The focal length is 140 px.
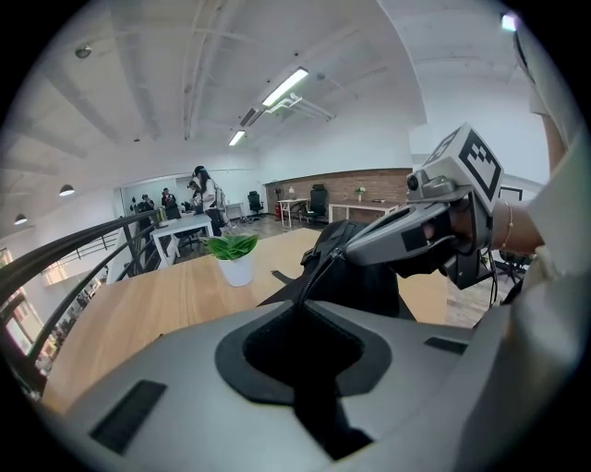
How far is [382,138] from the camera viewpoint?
2.143 metres

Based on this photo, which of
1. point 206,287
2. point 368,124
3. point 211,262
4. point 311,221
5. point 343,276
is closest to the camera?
point 343,276

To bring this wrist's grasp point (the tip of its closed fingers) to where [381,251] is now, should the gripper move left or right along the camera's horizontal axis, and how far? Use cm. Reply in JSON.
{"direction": "right", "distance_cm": 7.0}

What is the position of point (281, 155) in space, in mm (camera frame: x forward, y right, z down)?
(4350, -510, -2702)

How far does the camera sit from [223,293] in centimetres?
34.6

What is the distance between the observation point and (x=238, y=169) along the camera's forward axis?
200.10 inches

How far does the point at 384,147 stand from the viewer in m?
2.180

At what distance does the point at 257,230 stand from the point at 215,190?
1863 millimetres

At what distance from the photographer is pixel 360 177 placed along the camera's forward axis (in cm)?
278.7

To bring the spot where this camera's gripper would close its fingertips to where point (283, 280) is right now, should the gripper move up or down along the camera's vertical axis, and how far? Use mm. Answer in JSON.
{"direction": "down", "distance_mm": 82}

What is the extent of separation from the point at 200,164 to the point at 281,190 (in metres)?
3.302

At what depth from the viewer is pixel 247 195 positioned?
5482mm

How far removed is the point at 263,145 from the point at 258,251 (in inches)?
223.97

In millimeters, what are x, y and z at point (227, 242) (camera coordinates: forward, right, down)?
(357, -186, 23)

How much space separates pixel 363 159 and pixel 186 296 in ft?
11.033

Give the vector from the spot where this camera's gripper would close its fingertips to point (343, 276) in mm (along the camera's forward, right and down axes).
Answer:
(35, 44, -8)

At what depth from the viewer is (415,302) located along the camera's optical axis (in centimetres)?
25.1

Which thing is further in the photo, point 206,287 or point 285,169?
point 285,169

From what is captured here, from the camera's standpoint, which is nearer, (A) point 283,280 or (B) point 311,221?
(A) point 283,280

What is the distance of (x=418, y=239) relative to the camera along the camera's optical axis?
96 mm

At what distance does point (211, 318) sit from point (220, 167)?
5936 mm

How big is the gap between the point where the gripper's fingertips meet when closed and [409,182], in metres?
0.177

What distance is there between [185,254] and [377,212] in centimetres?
411.9

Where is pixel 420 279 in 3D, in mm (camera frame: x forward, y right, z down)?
(321, 367, 134)

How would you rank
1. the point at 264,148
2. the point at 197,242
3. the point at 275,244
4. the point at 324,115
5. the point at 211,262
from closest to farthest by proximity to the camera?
the point at 211,262 → the point at 275,244 → the point at 324,115 → the point at 197,242 → the point at 264,148

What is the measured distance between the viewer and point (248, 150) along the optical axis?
5.071 meters

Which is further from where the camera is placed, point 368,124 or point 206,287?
point 368,124
